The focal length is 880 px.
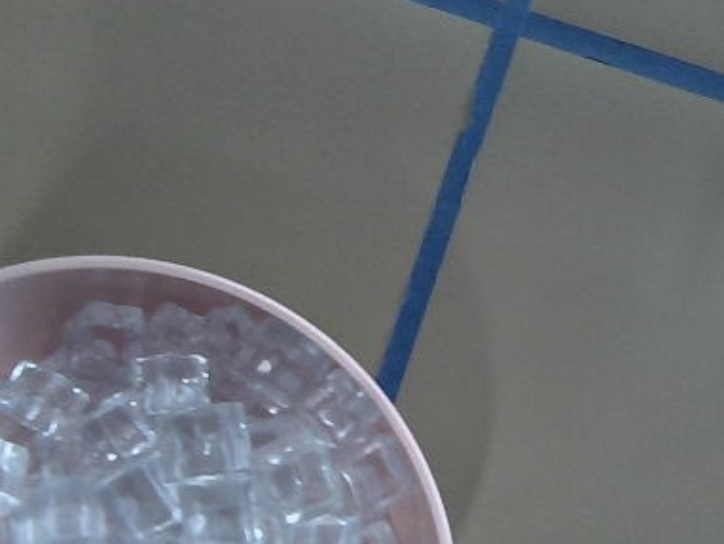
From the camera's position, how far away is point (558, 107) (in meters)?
0.33

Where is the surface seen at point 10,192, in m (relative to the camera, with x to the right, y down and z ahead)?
(-0.135, -0.030, 0.351)

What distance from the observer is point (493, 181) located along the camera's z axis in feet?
1.09

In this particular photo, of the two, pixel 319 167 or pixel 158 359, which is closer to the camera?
pixel 158 359

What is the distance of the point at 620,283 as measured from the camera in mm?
330

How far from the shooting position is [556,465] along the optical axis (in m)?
0.33

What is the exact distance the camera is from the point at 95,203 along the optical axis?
34.8 cm

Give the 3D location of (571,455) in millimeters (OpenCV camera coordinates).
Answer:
(81, 72, 334)

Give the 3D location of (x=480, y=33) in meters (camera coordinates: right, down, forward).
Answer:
(0.045, -0.090, 0.332)

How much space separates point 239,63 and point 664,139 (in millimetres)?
163

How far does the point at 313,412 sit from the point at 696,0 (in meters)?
0.21

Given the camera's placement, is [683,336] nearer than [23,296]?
No

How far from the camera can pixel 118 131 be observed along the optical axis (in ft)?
1.14

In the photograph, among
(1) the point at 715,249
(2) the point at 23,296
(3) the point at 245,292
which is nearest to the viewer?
(3) the point at 245,292

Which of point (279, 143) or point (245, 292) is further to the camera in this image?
point (279, 143)

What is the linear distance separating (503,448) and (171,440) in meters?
0.13

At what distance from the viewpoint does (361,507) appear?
284 millimetres

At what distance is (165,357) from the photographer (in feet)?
0.96

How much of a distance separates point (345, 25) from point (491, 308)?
0.12 m

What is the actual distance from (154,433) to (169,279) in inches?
2.24

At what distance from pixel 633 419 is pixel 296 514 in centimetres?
13.7

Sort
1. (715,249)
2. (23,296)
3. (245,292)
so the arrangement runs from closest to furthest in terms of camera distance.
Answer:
(245,292), (23,296), (715,249)

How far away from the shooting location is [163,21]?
0.34 meters
